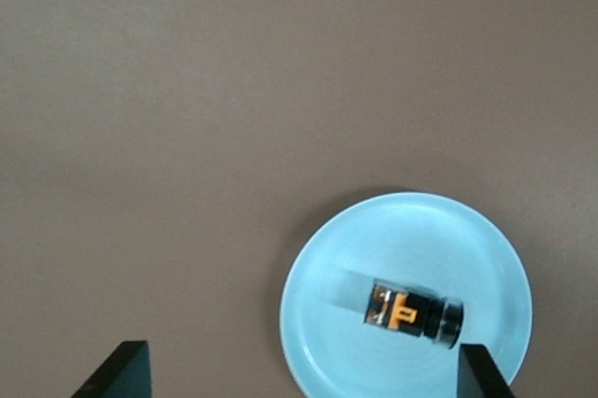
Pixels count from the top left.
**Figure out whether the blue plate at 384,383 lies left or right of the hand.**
right

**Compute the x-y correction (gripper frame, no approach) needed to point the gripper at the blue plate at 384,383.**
right 4.7 centimetres / down 11.9 centimetres

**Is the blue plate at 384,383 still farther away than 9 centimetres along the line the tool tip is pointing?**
yes

